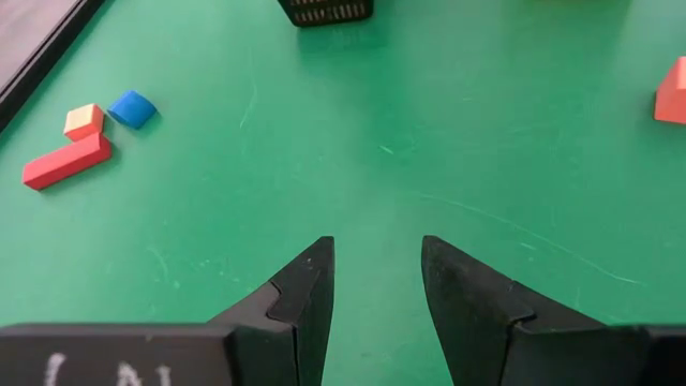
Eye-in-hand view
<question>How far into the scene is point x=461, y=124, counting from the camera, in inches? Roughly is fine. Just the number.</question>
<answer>11</answer>
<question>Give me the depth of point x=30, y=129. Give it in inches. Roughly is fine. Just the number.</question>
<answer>15</answer>
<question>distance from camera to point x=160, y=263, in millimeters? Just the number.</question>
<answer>260</answer>
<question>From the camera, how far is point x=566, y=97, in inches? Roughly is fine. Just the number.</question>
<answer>10</answer>
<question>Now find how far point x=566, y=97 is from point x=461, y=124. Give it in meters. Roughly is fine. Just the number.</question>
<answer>0.08</answer>
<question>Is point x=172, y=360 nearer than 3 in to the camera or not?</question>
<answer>Yep.</answer>
